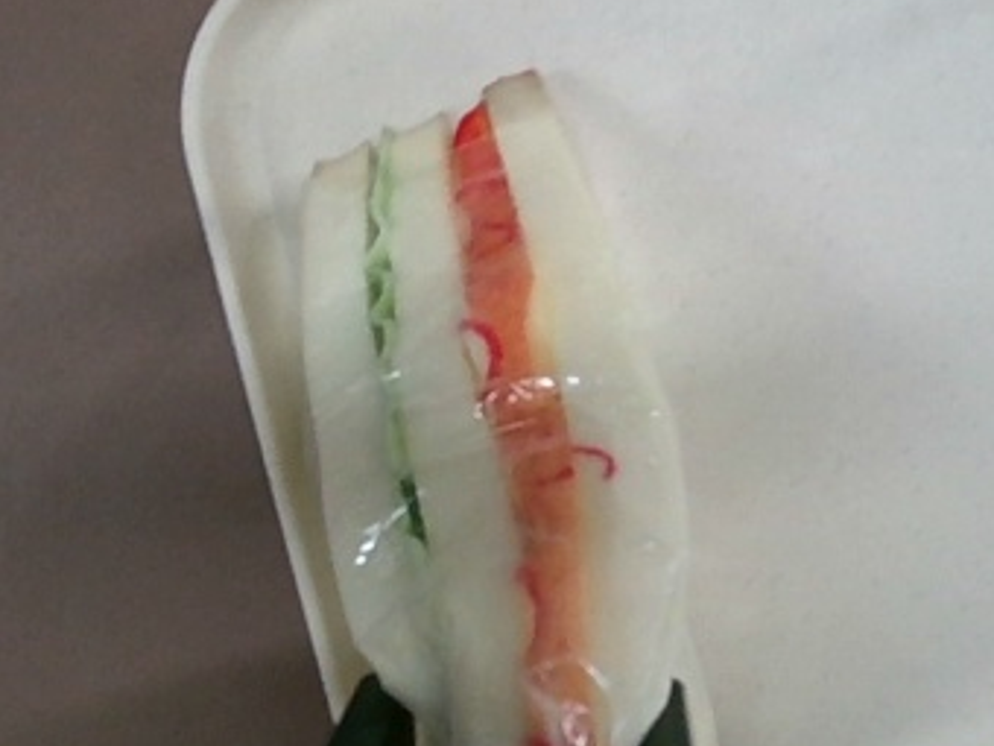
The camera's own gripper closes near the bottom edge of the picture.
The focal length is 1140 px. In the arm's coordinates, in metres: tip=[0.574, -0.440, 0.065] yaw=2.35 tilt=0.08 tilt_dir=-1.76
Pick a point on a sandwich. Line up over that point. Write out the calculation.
Sandwich: pixel (495, 501)
Going straight down, the gripper lands at: (526, 735)
Gap right in the picture: about 0.000 m
Gap up in the picture: about 0.040 m
Picture right, in the arm's axes = (cos(yaw), sin(yaw)) = (cos(2.35), sin(2.35)) = (-0.703, 0.711)
Picture up, in the arm's axes = (-sin(yaw), cos(yaw)) = (-0.711, -0.703)
Move = gap right * picture right + gap up * picture up = 0.000 * (-0.703, 0.711) + 0.040 * (-0.711, -0.703) = (-0.028, -0.028) m
New position = tip + move = (0.574, -0.440) + (-0.028, -0.028) = (0.546, -0.468) m
Distance to move = sqrt((-0.028)^2 + (-0.028)^2) = 0.040 m
Lined up to begin with (within 0.02 m)? 0.040 >= 0.02, so no
